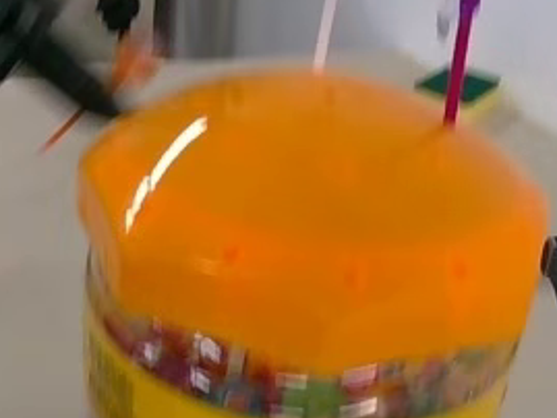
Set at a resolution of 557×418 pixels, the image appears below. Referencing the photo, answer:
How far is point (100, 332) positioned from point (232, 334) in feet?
0.152

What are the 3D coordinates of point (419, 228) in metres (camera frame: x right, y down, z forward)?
(0.036, 0.005, 0.218)

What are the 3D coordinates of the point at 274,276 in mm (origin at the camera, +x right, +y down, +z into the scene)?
(-1, 17, 206)

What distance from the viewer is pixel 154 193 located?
226 mm

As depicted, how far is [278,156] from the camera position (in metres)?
0.237

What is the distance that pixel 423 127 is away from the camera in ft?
0.829

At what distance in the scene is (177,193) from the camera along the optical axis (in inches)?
8.90

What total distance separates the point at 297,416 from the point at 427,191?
0.070 metres

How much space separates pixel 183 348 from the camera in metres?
0.218

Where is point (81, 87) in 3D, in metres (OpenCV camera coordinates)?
(-0.104, -0.063, 0.425)

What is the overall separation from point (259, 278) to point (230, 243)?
0.012 meters

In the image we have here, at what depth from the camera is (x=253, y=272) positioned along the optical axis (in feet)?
0.679

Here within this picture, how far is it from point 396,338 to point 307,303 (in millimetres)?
26

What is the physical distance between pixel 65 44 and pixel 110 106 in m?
0.040

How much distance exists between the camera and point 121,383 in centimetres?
23.3

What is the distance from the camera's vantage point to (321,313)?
205 mm

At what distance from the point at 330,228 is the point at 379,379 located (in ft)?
0.137

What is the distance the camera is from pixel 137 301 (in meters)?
0.219
